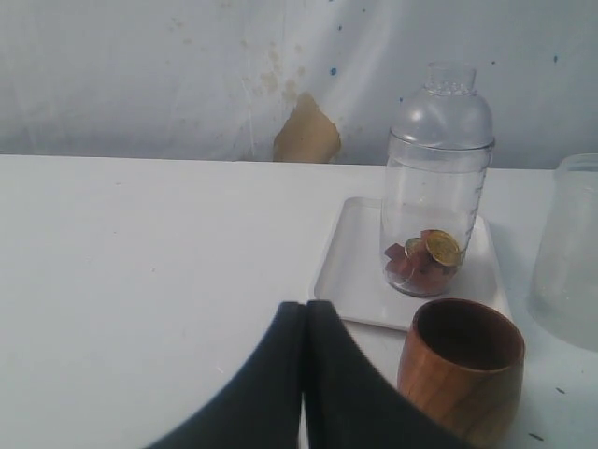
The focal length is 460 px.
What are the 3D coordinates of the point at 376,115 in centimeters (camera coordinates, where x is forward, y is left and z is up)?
(75.1, -12.8, 14.4)

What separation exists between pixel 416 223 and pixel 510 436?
17.3 centimetres

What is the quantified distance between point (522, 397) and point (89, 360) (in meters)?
0.335

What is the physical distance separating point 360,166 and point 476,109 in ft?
1.232

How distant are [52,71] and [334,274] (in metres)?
0.585

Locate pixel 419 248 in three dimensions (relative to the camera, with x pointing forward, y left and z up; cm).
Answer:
(41.8, -11.0, -4.0)

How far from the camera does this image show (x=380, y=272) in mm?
477

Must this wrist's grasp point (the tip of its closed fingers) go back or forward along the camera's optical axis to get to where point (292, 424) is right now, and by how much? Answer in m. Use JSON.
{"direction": "back", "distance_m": 0.051}

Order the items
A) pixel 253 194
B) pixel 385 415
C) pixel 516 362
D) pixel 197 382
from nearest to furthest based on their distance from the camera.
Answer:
1. pixel 385 415
2. pixel 516 362
3. pixel 197 382
4. pixel 253 194

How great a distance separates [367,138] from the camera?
77.1 cm

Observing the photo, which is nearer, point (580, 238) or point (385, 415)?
point (385, 415)

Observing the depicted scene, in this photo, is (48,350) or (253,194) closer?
(48,350)

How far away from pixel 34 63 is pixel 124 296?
1.642 ft

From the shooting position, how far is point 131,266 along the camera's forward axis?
1.601 feet

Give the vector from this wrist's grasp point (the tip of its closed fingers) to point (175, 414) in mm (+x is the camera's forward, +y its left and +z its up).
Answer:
(210, 89, -118)

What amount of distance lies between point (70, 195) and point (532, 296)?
574mm

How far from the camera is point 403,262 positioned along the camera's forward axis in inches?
16.98

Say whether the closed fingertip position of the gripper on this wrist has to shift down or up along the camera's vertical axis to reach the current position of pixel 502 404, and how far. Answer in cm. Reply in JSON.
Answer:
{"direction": "down", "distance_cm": 8.4}

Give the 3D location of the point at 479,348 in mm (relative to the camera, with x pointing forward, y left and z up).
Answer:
(316, -124, -98)

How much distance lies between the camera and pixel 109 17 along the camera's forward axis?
2.298 feet

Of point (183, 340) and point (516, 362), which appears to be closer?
point (516, 362)

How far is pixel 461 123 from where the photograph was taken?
14.27 inches

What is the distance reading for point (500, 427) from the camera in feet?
0.905

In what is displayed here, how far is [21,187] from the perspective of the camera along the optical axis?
2.140 ft

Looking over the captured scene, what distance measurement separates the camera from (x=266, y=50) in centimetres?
71.0

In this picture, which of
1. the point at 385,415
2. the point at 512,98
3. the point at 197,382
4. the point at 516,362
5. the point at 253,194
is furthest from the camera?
the point at 512,98

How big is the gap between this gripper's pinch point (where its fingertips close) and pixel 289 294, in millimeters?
334
